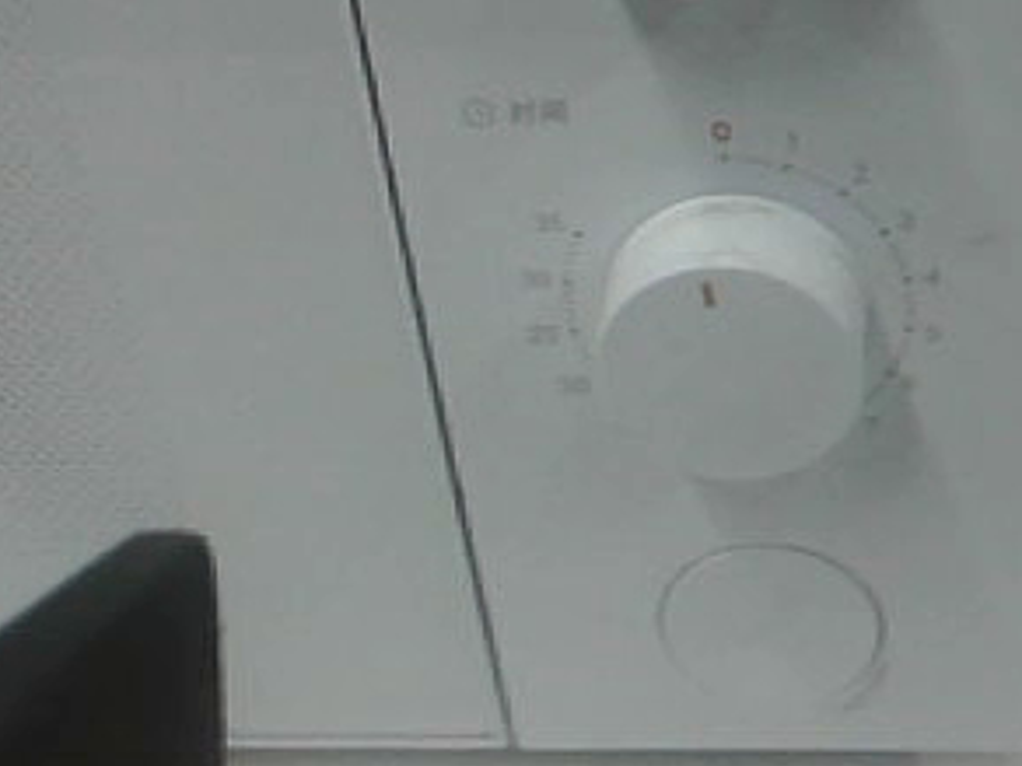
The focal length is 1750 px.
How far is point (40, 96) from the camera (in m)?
0.24
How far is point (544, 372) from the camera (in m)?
0.25
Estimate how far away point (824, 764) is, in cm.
30.5
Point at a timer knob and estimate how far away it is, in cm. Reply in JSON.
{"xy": [733, 323], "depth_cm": 22.6}
